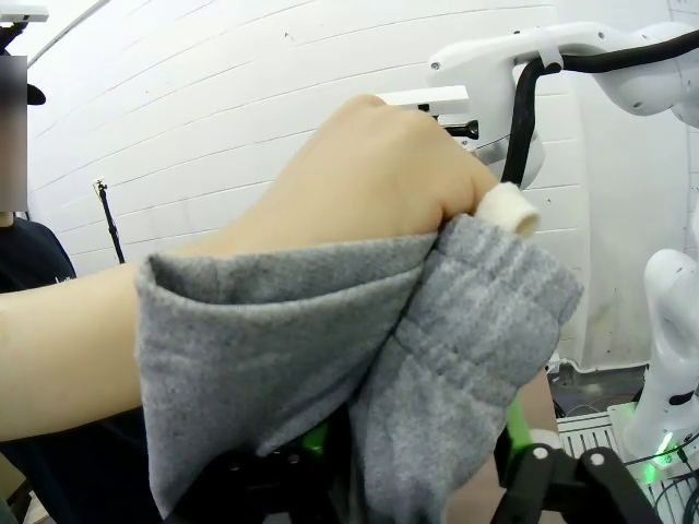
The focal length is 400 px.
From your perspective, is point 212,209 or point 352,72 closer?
point 352,72

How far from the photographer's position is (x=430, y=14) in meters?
1.390

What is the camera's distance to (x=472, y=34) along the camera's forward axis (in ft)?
4.541

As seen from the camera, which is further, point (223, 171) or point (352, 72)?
point (223, 171)

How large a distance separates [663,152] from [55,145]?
11.267 feet

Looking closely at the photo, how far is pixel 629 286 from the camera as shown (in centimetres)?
154.2

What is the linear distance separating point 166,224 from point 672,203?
2.569 metres

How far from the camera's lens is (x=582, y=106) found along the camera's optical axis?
1335 millimetres

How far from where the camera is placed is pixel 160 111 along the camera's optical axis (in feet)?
5.887

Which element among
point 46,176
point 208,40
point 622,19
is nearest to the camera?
point 622,19

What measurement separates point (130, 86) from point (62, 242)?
4.266 ft

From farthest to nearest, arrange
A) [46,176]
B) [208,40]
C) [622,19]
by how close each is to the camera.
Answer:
1. [46,176]
2. [208,40]
3. [622,19]

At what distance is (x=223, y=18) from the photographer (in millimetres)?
1552

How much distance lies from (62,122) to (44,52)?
0.577 metres

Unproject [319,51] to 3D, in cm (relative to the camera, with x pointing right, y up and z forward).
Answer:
(-12.8, 94.1, 154.7)

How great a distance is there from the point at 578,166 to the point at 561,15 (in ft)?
2.177

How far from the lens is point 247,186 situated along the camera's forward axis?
1.830 m

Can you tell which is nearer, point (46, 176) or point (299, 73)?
point (299, 73)

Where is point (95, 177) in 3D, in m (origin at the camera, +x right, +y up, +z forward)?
(-1.550, 0.551, 2.032)

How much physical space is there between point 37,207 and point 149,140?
51.97 inches

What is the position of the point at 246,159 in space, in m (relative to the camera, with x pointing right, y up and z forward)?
(-0.486, 0.510, 1.787)

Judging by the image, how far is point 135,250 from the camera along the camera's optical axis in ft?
7.021

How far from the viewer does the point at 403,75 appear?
1.514 m
